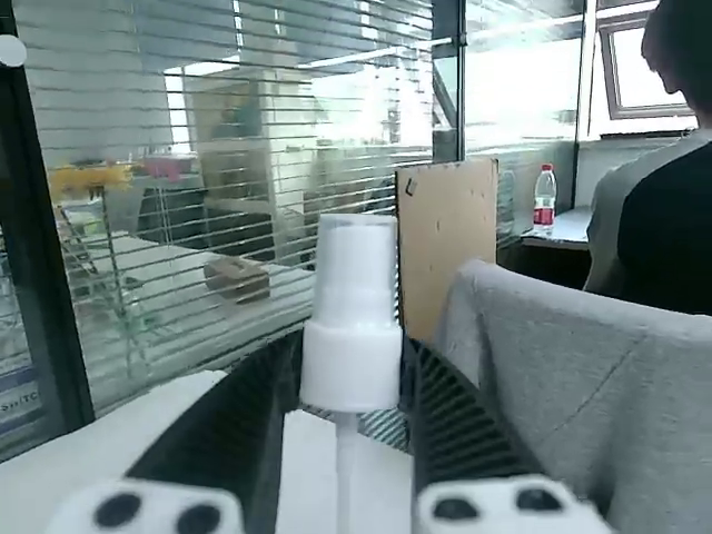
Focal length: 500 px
Is the separation between the surface at (167, 259) and the camera under 1000 mm?
A: Yes
B: No
-> A: Yes
Depth of the surface at (161, 307) from the viewer?
A: 347 mm
B: 732 mm
C: 165 mm
-> B: 732 mm
What is the distance between the camera and the surface at (528, 162)?
A: 3506 mm
B: 16860 mm
C: 7689 mm
D: 1599 mm
-> D: 1599 mm
